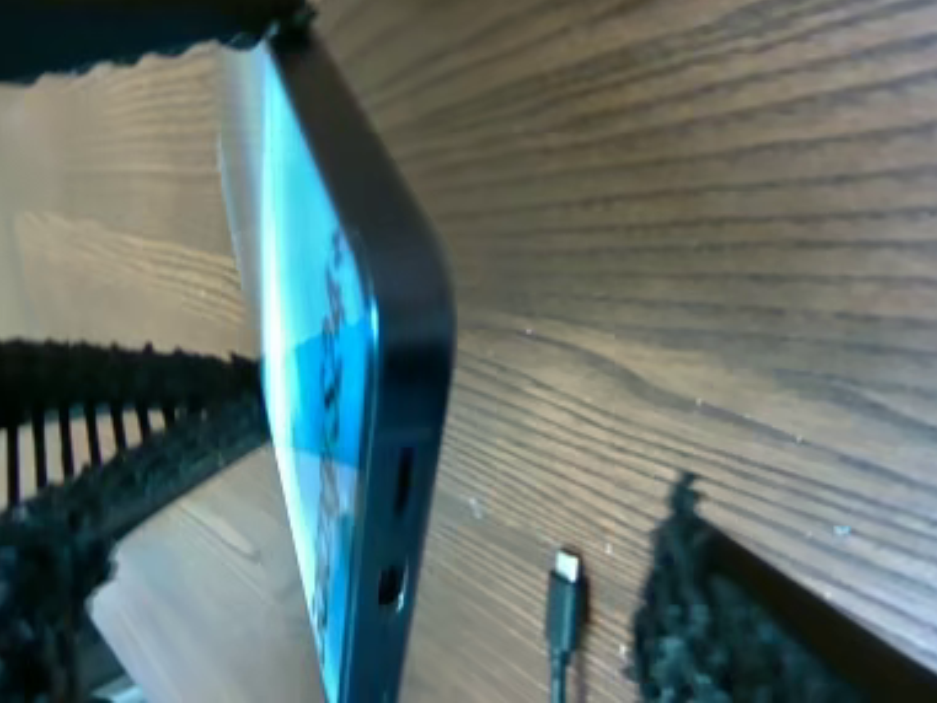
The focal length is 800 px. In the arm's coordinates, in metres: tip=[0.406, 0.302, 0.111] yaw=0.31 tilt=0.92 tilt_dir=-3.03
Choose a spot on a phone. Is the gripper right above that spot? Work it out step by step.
Phone: at (333, 234)
Where the gripper would land: (370, 549)
Gap right in the image ≈ 0.007 m (as if seen from straight overhead; perspective puts the point's pixel left of the landing spot)
Gap up in the image ≈ 0.042 m
Image right, in the arm's axes = (cos(yaw), sin(yaw)) = (cos(0.31), sin(0.31)) = (0.952, 0.305)
Image up, in the arm's axes = (-sin(yaw), cos(yaw)) = (-0.305, 0.952)
Move = gap right × image right + gap up × image up = 0.007 × (0.952, 0.305) + 0.042 × (-0.305, 0.952) = (-0.006, 0.042) m
Goal = tip + move = (0.406, 0.302) + (-0.006, 0.042) = (0.400, 0.344) m
Length of the move = √((-0.006)² + 0.042²) = 0.042 m
Lined up (within 0.02 m)? 0.042 ≥ 0.02, so no
